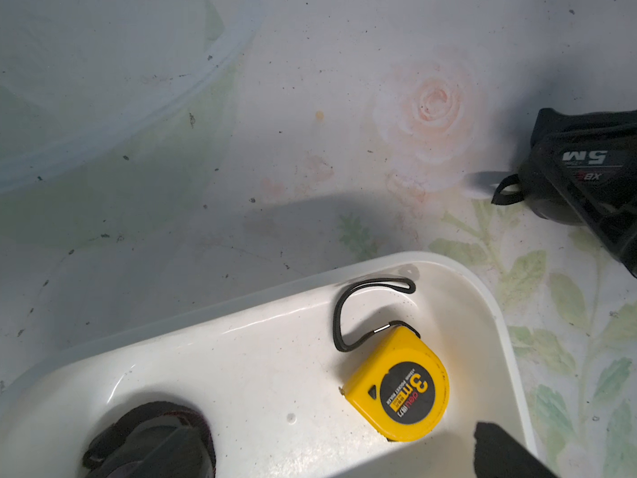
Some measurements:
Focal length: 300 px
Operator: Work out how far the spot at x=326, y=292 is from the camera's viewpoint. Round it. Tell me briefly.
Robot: It's 20 cm away.
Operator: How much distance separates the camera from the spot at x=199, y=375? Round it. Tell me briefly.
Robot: The depth is 19 cm.
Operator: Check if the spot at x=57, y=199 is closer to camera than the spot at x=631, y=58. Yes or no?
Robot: Yes.
